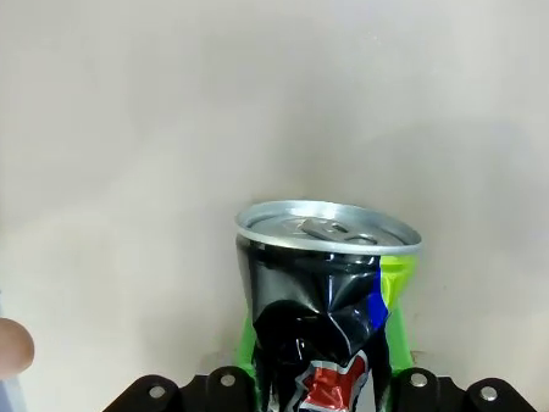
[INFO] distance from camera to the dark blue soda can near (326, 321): 106 millimetres
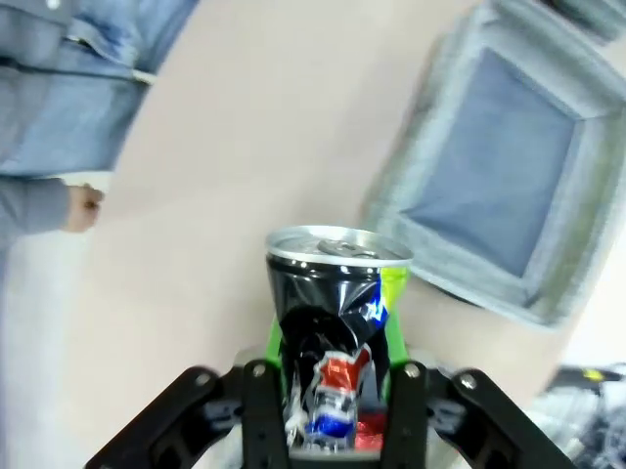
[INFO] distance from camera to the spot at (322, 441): 103 millimetres
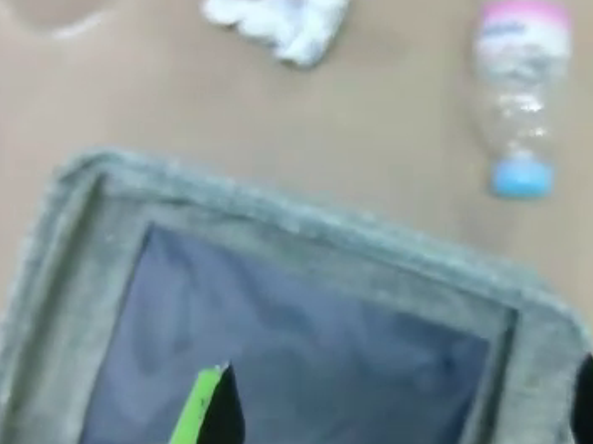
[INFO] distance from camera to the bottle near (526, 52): 321 millimetres
